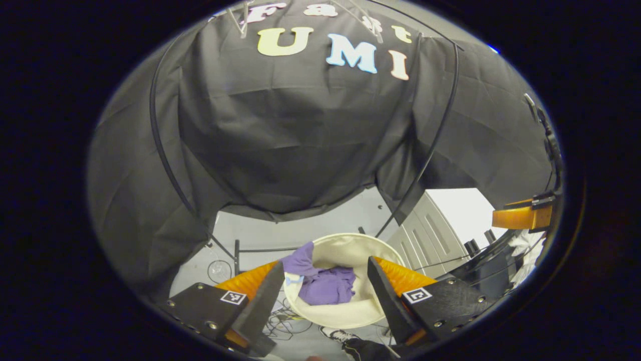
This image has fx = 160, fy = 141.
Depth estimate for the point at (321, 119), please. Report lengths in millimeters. 740
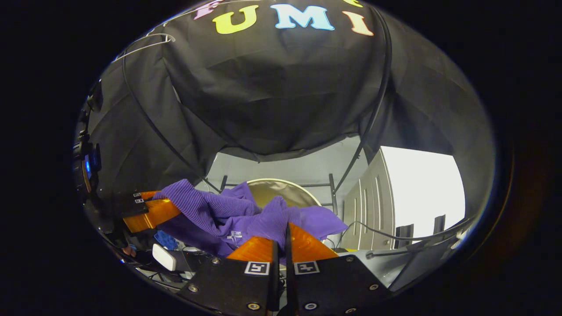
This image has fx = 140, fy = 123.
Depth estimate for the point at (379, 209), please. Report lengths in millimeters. 364
